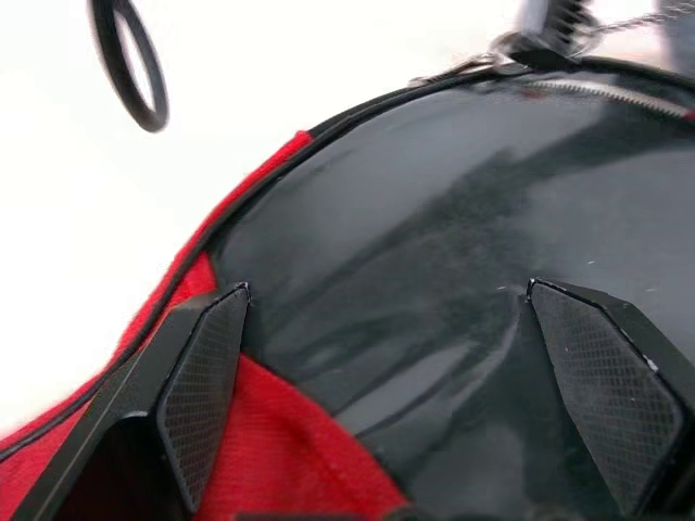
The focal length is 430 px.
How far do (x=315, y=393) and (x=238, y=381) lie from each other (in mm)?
17

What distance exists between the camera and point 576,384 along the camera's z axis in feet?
0.267

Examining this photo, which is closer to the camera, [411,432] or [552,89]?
[411,432]

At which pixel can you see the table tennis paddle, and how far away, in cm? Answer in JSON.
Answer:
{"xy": [457, 283], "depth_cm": 10.6}

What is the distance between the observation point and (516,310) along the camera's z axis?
10.0cm

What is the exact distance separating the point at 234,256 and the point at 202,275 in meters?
0.010

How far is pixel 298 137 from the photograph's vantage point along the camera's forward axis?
12.6 centimetres

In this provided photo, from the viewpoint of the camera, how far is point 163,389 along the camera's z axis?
0.206 feet

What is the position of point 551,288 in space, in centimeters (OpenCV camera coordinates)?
(4.5, 0.6, 9.2)

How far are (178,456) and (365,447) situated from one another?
3.6 cm

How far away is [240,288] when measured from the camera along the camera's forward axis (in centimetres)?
9.5

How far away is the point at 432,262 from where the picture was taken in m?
0.110

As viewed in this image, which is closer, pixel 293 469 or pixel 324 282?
pixel 293 469

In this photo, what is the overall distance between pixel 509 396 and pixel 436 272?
3.3cm

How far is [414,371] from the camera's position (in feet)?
0.310

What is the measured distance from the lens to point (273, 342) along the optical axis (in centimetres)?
10.0

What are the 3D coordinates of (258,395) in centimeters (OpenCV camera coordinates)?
(-1.7, 2.8, 8.9)

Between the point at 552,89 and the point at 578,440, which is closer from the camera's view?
the point at 578,440
